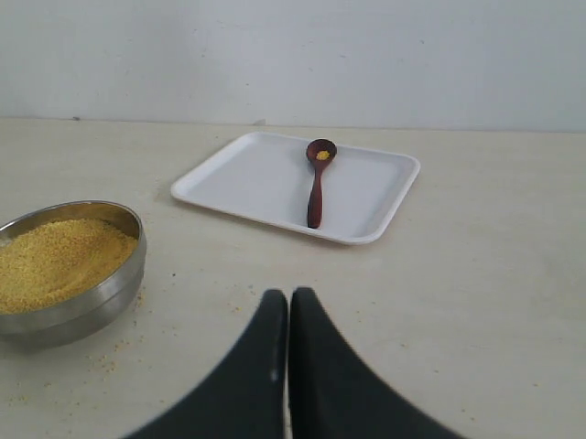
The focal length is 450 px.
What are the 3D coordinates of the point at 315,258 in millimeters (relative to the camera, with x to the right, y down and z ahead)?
(23, 55, 429)

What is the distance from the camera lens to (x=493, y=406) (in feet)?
0.96

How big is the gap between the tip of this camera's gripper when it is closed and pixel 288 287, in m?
0.28

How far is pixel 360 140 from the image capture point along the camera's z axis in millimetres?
641

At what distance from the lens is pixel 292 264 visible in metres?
0.42

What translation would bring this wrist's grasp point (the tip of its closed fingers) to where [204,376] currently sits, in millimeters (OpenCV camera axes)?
(-62, 95, 206)

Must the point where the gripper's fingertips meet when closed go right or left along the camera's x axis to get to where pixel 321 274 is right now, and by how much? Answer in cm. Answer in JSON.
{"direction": "right", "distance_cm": 2.8}

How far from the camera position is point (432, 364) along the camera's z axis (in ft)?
1.06

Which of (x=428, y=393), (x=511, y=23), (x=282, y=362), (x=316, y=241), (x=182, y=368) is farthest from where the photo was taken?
(x=511, y=23)

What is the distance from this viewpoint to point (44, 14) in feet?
2.24

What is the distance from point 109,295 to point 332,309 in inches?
6.82

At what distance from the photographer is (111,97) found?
0.74 metres

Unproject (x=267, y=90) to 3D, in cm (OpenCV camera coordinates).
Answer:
(-3.5, -16.5, 67.3)

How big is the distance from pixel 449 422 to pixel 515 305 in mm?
125

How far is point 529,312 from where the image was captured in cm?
35.8

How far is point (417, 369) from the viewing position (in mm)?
321

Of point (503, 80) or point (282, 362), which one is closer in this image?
point (282, 362)

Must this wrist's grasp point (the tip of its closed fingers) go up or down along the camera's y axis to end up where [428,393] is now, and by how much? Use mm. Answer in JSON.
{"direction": "down", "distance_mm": 97}

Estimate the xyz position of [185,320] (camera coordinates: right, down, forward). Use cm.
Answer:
(-8.7, 9.9, 37.3)

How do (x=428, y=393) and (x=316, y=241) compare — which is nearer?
(x=428, y=393)

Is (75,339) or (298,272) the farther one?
(298,272)

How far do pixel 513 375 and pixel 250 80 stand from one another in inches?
20.18

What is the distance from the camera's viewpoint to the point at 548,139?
0.60 m

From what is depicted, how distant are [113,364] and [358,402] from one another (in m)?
0.32

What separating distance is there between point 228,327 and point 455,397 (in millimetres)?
173

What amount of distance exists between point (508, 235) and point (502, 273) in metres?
0.06

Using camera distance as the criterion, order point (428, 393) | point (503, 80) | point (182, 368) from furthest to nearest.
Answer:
point (503, 80) → point (182, 368) → point (428, 393)
